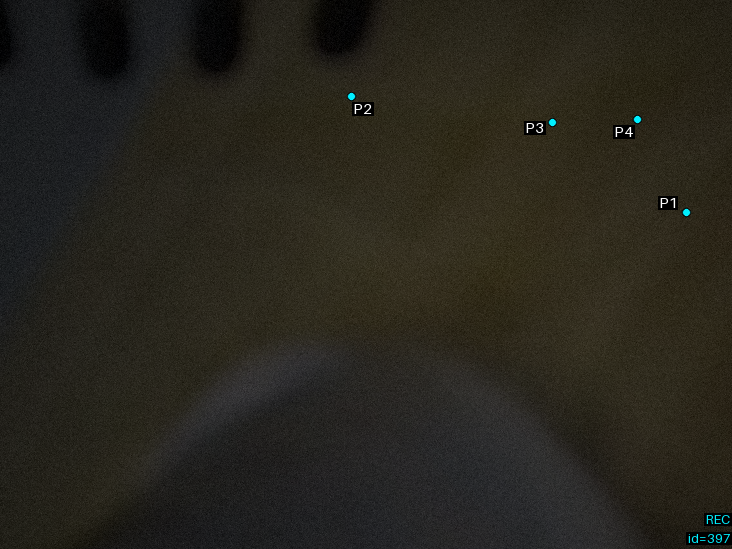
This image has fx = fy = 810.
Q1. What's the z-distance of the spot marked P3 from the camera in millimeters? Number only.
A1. 174

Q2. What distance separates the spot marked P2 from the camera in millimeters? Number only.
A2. 193

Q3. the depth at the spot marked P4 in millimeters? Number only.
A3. 168

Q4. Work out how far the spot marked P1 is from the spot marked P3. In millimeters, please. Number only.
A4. 30

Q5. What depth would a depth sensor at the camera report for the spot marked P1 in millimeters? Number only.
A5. 159

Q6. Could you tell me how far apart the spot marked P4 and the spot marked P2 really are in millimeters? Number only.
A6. 60

